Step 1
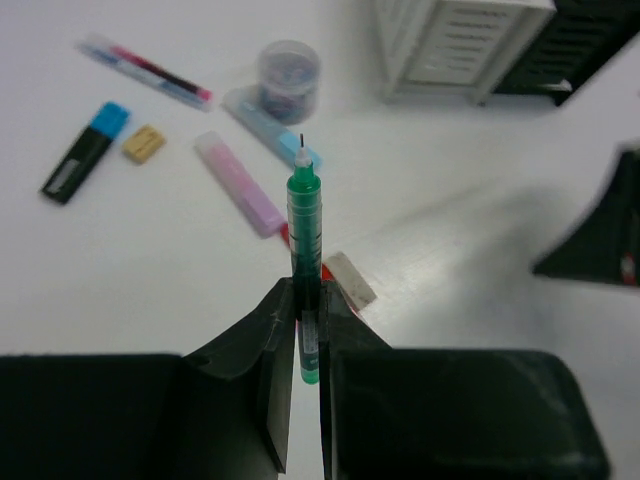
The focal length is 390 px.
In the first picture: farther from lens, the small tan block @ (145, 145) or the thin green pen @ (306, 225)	small tan block
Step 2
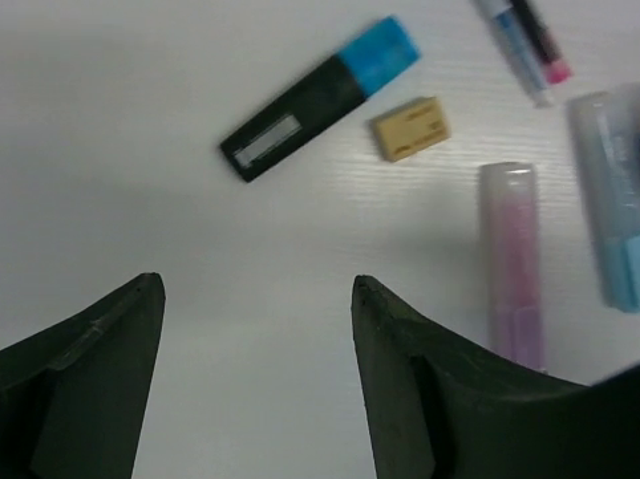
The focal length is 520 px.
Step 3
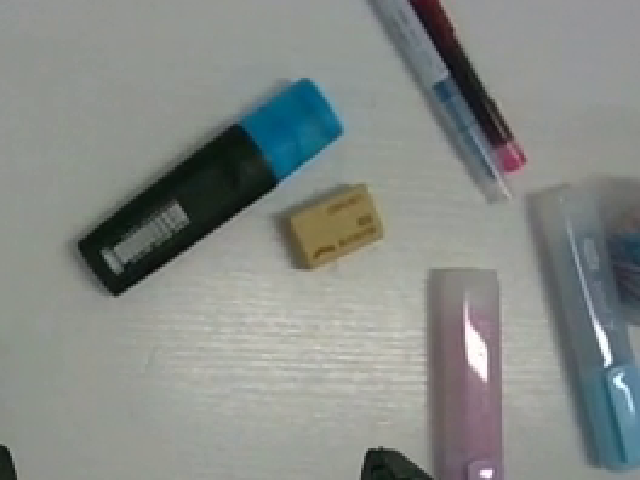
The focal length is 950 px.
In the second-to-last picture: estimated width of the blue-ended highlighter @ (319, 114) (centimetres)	2.6
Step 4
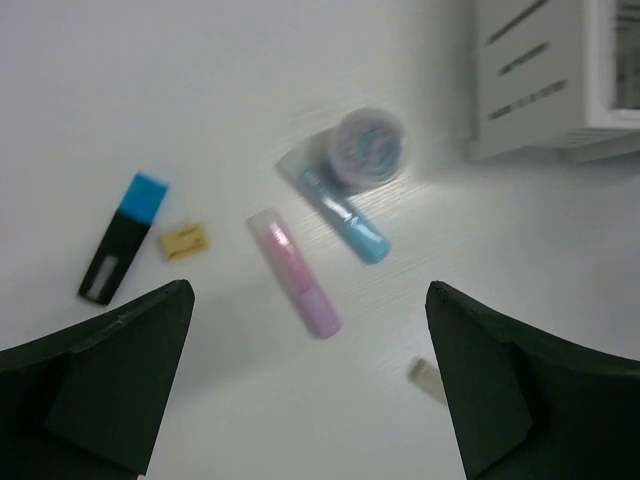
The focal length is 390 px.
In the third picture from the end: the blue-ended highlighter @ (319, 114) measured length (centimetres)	10.6
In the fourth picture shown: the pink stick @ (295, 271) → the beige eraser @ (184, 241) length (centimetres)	9.0
